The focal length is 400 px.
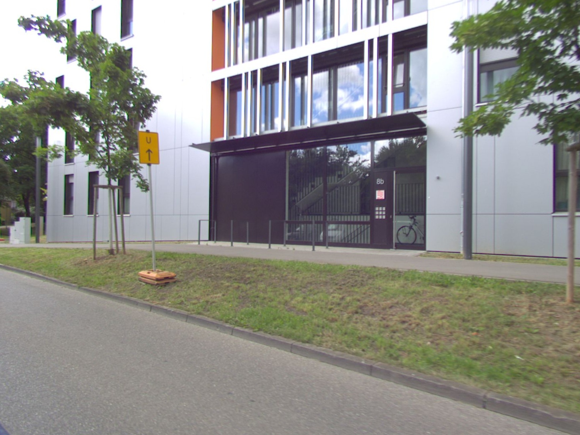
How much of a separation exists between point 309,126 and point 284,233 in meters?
3.41

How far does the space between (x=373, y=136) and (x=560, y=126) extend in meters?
7.47

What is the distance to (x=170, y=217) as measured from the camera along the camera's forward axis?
17189 mm

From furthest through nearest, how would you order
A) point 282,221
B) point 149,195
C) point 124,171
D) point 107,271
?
point 149,195
point 282,221
point 124,171
point 107,271

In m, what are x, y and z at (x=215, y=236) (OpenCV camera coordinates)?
(-2.79, 0.67, 14.88)

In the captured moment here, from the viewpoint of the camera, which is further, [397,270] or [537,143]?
[537,143]

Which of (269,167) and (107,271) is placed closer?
(107,271)

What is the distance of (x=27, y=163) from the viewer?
177 ft

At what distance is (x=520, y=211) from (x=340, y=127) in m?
5.31

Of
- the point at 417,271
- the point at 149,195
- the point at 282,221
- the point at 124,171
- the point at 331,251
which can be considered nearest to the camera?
the point at 417,271

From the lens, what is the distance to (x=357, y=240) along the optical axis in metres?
15.2

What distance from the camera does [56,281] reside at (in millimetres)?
9027

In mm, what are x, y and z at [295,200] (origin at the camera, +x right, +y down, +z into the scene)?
(238, -634, 15688)

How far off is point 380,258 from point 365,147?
6.25m

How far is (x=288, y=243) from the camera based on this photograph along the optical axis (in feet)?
44.1

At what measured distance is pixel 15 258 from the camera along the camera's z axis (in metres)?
13.0

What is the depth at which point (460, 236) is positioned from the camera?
1050 cm

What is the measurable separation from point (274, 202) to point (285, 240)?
4.50 ft

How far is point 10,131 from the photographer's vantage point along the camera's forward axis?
50896 mm

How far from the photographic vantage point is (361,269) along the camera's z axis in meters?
7.25

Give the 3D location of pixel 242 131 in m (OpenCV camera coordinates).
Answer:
(-1.76, -3.16, 14.95)

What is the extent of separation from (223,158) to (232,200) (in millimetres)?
1720
